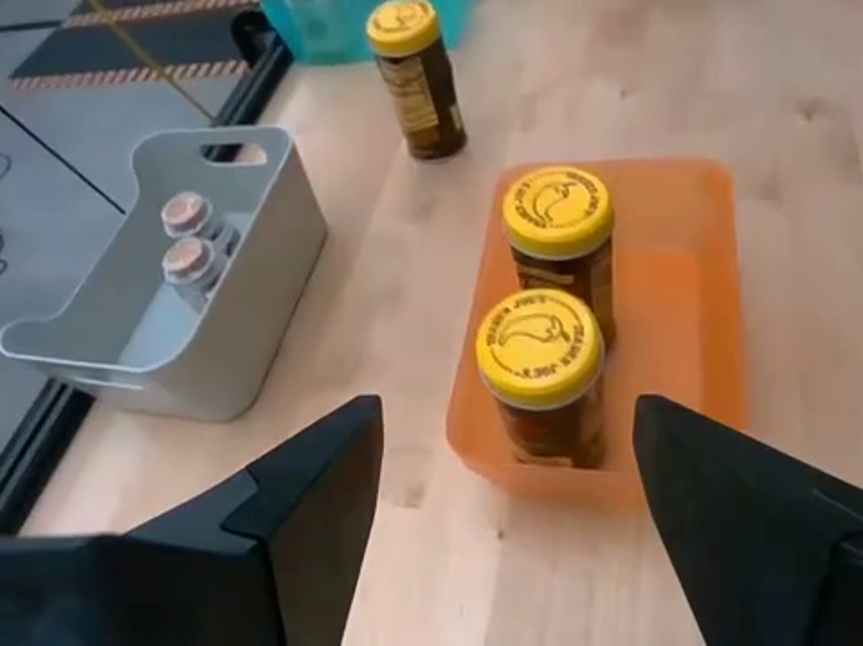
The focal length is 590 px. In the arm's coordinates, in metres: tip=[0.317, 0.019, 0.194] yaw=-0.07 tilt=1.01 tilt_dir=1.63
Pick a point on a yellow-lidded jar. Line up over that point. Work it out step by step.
Yellow-lidded jar: at (537, 339)
Where the gripper would land: (562, 627)
Error right in the image ≈ 0.005 m (measured in the arm's xy plane; from this camera angle, the point appears left of the landing spot)
Error up in the image ≈ 0.082 m
Image right, in the arm's axes = (cos(yaw), sin(yaw)) = (cos(-0.07), sin(-0.07)) = (0.998, -0.070)
Image up, in the arm's axes = (-sin(yaw), cos(yaw)) = (0.070, 0.998)
Move = error right × image right + error up × image up = 0.005 × (0.998, -0.070) + 0.082 × (0.070, 0.998) = (0.011, 0.081) m
New position = tip + move = (0.317, 0.019) + (0.011, 0.081) = (0.328, 0.100) m
Length of the move = √(0.011² + 0.081²) = 0.082 m
Lined up before moving (within 0.02 m)? 0.082 ≥ 0.02, so no
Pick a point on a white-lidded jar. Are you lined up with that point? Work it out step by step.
White-lidded jar: at (191, 260)
Where the gripper would land: (562, 627)
Error right in the image ≈ -0.207 m
Error up in the image ≈ 0.209 m
Image right, in the arm's axes = (cos(yaw), sin(yaw)) = (cos(-0.07), sin(-0.07)) = (0.998, -0.070)
Image up, in the arm's axes = (-sin(yaw), cos(yaw)) = (0.070, 0.998)
Move = error right × image right + error up × image up = -0.207 × (0.998, -0.070) + 0.209 × (0.070, 0.998) = (-0.192, 0.223) m
New position = tip + move = (0.317, 0.019) + (-0.192, 0.223) = (0.125, 0.242) m
Length of the move = √((-0.192)² + 0.223²) = 0.294 m
Lined up (within 0.02 m)? 0.294 ≥ 0.02, so no
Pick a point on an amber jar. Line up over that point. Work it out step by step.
Amber jar: at (404, 35)
Where the gripper would land: (562, 627)
Error right in the image ≈ -0.057 m
Error up in the image ≈ 0.331 m
Image right, in the arm's axes = (cos(yaw), sin(yaw)) = (cos(-0.07), sin(-0.07)) = (0.998, -0.070)
Image up, in the arm's axes = (-sin(yaw), cos(yaw)) = (0.070, 0.998)
Move = error right × image right + error up × image up = -0.057 × (0.998, -0.070) + 0.331 × (0.070, 0.998) = (-0.034, 0.334) m
New position = tip + move = (0.317, 0.019) + (-0.034, 0.334) = (0.283, 0.353) m
Length of the move = √((-0.034)² + 0.334²) = 0.336 m
Lined up before moving (within 0.02 m)? 0.336 ≥ 0.02, so no
